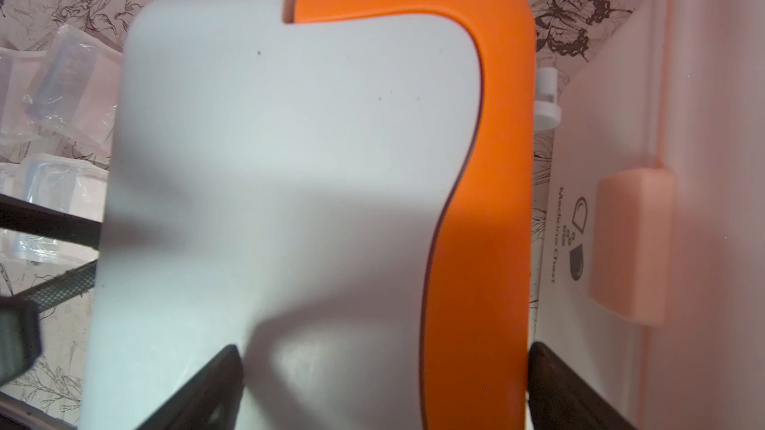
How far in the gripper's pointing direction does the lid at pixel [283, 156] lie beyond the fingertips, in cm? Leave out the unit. 2.8
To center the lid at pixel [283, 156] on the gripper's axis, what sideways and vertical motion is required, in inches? 1.3 to the left, then 2.1 up
